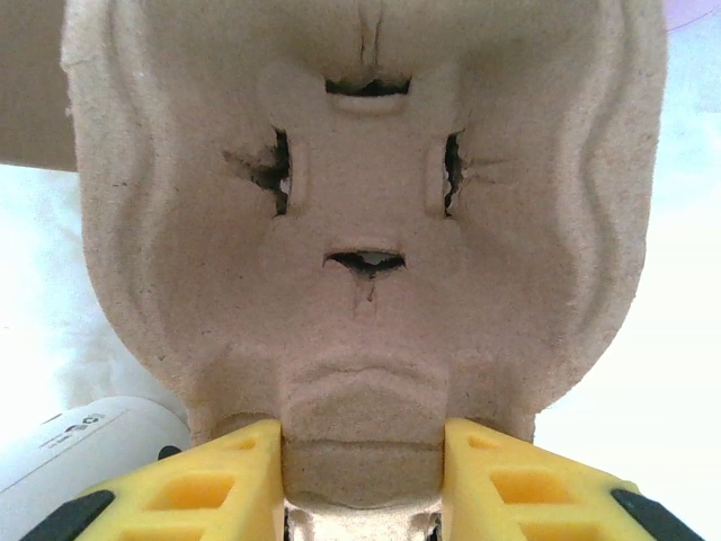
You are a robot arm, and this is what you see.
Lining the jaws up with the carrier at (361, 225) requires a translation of 0.0 in left and 1.6 in up.
